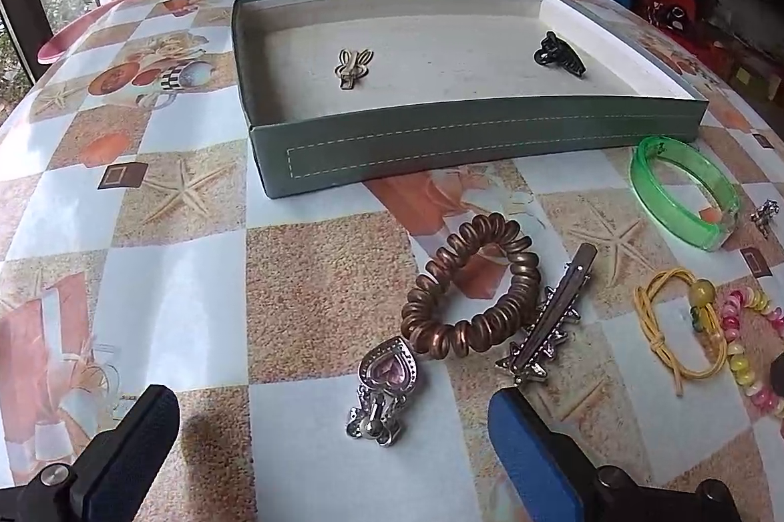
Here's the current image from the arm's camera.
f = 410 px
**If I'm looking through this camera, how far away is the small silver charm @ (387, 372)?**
119 mm

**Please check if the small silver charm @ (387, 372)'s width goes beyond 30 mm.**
no

